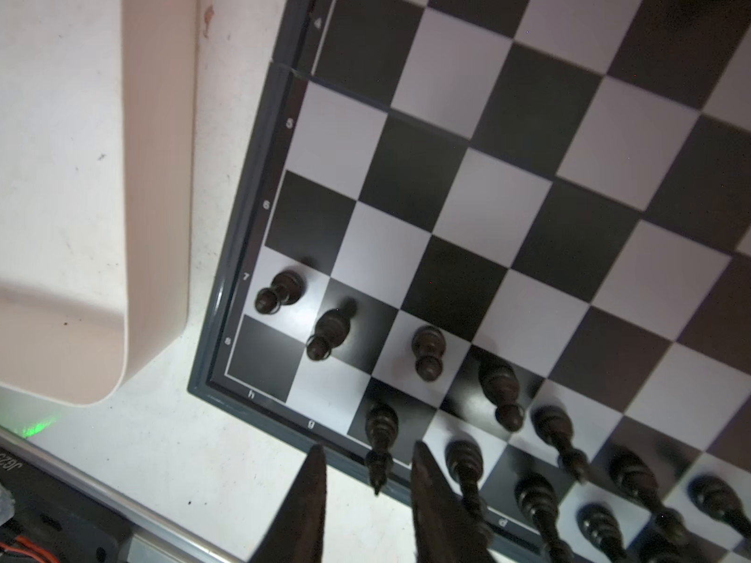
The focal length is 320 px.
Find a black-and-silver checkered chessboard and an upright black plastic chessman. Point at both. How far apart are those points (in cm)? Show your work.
Black-and-silver checkered chessboard: pixel (515, 195), depth ≈ 10.0 cm
Upright black plastic chessman: pixel (381, 423), depth ≈ 11.8 cm
Gap across the image ≈ 8.6 cm
Depth gap = 11.8 - 10.0 = 1.8 cm
Distance = √(gap across the image² + depth gap²) = √(8.6² + 1.8²) = 8.8 cm
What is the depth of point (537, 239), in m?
0.101
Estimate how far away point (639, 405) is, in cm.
10.5
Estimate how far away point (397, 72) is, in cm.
9.9
